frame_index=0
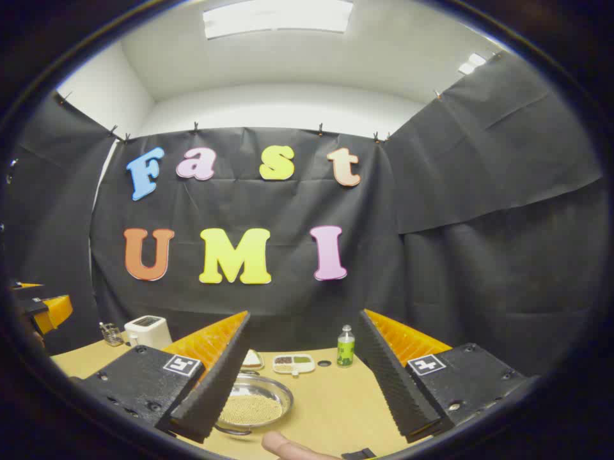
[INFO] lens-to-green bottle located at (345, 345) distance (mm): 609
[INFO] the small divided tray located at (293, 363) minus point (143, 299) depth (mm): -100
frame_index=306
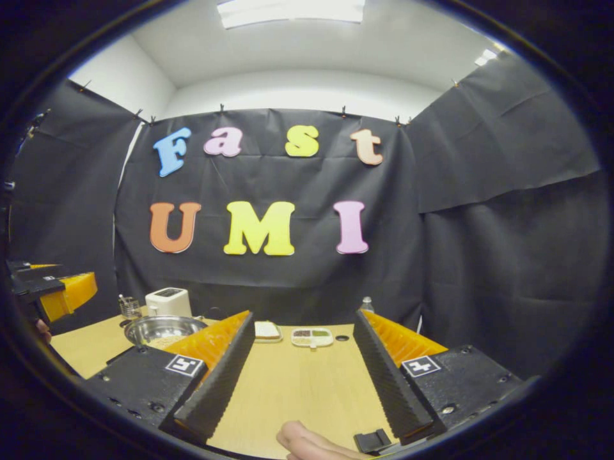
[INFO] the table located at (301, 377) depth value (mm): 437
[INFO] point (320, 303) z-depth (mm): 997
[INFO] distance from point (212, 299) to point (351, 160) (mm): 1147
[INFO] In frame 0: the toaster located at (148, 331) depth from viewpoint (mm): 501
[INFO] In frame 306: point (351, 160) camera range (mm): 1096
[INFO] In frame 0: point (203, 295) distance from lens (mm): 882
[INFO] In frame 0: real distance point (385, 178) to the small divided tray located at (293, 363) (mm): 1216
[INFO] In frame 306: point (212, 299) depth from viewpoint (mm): 937
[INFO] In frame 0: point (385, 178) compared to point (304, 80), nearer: point (385, 178)
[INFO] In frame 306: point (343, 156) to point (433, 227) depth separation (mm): 165
